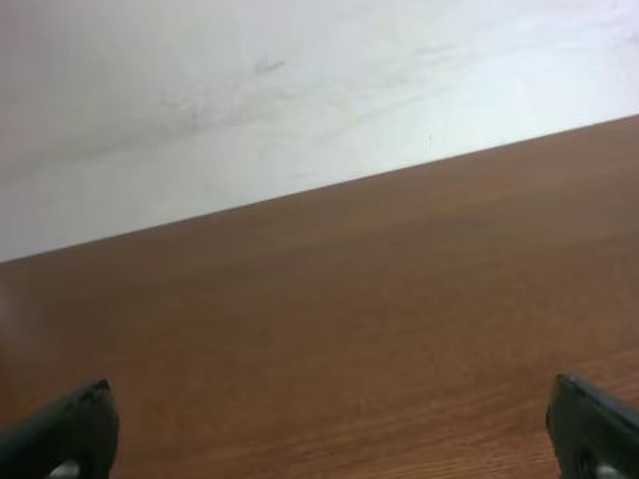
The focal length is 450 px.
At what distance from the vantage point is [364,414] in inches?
11.59

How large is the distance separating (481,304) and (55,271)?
1.802 feet

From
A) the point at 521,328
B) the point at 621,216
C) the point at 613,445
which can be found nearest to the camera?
the point at 613,445

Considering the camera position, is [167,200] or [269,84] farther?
[167,200]

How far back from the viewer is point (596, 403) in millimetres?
76

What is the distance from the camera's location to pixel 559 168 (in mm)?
512

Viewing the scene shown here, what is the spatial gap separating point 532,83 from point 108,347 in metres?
0.585

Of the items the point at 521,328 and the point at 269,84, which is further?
the point at 269,84

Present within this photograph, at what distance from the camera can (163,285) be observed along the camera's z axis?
0.510 metres

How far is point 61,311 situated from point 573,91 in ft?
2.262

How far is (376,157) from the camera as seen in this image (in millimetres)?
616

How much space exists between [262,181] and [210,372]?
326 millimetres

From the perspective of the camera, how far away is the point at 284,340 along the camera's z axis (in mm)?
378

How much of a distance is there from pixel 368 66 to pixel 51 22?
1.235 feet

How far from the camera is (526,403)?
0.883 feet

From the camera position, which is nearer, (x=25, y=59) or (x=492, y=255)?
(x=492, y=255)

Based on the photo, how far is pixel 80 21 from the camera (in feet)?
1.738

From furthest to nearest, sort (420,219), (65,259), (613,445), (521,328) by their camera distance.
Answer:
(65,259)
(420,219)
(521,328)
(613,445)

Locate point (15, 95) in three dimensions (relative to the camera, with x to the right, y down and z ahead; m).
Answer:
(-0.379, -0.180, 0.569)

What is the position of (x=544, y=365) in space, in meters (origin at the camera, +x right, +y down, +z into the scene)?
(0.150, 0.084, 0.289)

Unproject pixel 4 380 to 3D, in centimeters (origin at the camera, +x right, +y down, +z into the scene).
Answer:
(-29.7, 13.4, 42.8)

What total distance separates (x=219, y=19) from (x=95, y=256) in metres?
0.353

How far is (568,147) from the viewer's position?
55.2 cm
